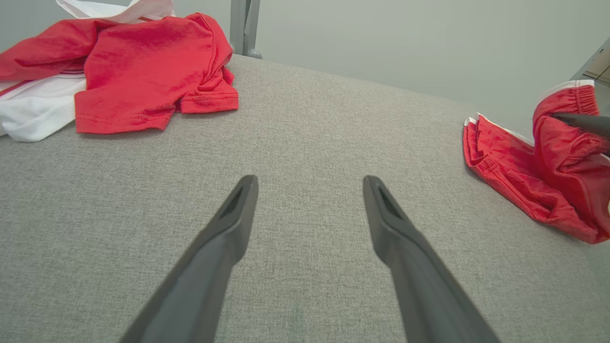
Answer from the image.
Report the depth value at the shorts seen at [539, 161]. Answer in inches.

That's 11.0 inches.

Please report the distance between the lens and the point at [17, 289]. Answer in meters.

Roughly 0.140 meters from the viewpoint.

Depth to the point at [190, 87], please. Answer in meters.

That's 0.252 meters.

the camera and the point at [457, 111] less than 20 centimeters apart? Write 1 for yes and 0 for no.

0

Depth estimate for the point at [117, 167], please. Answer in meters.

It's 0.200 meters away.

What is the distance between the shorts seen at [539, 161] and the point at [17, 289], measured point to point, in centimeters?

I'd say 44.9 centimeters.

